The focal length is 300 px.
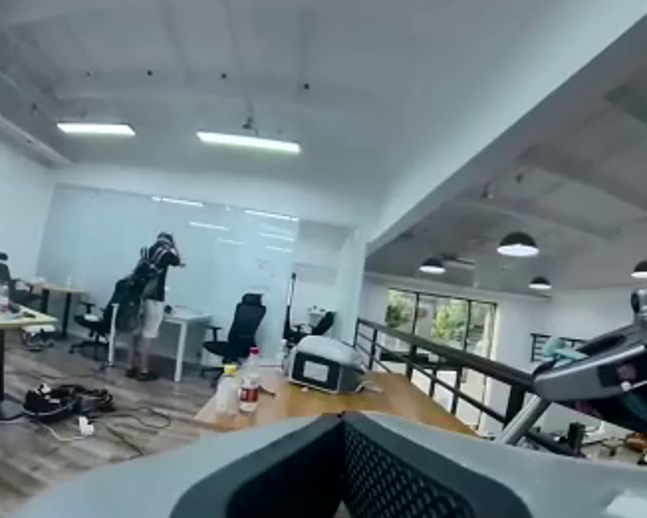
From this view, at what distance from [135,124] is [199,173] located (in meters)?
1.550

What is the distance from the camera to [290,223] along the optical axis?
4636 millimetres

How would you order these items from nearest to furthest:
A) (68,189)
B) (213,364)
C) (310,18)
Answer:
(310,18) < (213,364) < (68,189)

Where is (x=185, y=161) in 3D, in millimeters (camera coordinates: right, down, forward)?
(-2285, -1600, 4635)

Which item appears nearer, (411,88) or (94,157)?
(411,88)

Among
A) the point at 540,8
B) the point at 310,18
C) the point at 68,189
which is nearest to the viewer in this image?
the point at 540,8

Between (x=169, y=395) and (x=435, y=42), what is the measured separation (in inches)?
176.81

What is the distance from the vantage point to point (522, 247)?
3.327 meters

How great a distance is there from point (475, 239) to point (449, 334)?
8.207 ft

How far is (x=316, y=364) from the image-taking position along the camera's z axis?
1.392m

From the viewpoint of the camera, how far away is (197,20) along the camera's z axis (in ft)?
8.609

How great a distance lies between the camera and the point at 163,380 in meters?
3.210

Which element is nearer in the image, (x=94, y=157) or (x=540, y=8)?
(x=540, y=8)

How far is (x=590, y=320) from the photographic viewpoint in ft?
18.239

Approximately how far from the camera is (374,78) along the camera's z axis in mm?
3187

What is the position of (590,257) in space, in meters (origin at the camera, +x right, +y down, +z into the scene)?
(6.361, -0.059, 5.649)

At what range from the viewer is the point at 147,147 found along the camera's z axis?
4639mm

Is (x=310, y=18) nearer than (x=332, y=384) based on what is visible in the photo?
No

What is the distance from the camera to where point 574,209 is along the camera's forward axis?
4665 millimetres

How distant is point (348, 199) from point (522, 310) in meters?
6.209

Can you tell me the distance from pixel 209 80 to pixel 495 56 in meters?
3.605

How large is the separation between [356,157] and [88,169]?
185.18 inches

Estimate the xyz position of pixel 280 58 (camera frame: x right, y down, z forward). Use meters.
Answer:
(-0.522, -2.329, 3.111)
